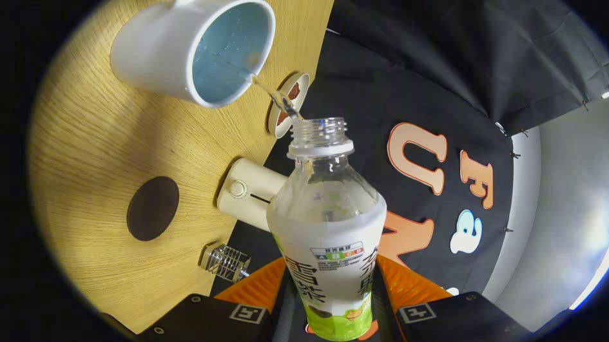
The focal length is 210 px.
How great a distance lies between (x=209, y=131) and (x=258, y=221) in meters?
0.19

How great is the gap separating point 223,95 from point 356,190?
102 millimetres

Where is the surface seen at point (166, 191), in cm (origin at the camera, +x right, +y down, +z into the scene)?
(-17.4, 3.0, 22.3)

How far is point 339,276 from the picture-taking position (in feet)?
0.30

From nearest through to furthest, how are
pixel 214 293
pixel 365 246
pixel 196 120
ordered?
1. pixel 365 246
2. pixel 196 120
3. pixel 214 293

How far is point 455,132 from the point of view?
76.7cm

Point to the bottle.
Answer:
[329, 230]

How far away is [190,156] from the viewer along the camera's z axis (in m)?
0.26

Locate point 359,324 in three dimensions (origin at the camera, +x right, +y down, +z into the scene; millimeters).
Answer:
(36, 137, 117)

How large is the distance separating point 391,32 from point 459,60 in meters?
0.35

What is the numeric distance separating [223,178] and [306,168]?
0.31 m

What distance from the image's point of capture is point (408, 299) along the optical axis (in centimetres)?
7.5

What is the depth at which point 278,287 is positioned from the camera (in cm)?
10.1

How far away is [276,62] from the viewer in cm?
36.0

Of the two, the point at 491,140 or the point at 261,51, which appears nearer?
the point at 261,51

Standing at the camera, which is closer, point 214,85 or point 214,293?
point 214,85

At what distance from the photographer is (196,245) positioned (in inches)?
13.55

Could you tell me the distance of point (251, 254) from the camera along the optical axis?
56.5 centimetres
